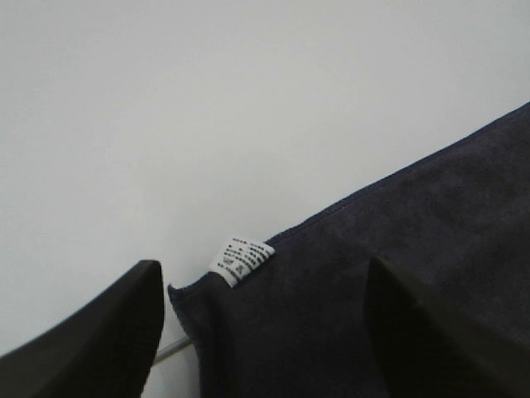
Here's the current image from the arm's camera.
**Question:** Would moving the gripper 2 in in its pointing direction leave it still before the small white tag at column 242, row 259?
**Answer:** yes

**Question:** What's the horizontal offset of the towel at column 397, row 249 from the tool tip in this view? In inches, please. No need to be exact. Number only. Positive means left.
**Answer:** -3

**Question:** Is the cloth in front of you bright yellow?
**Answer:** No, it's dark, almost black

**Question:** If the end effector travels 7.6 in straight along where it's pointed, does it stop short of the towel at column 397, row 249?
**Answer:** no

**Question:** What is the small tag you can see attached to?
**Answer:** The edge of the dark cloth

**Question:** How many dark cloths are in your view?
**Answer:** One

